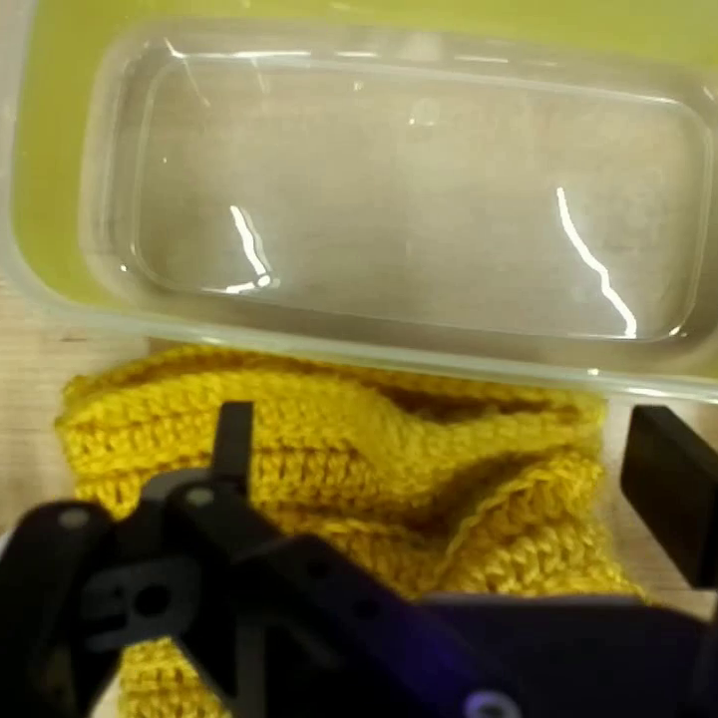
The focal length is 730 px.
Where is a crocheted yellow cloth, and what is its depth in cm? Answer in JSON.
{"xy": [329, 478], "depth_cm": 22.4}
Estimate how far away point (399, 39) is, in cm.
25.2
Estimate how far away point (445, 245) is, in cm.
25.4
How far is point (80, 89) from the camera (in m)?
0.234
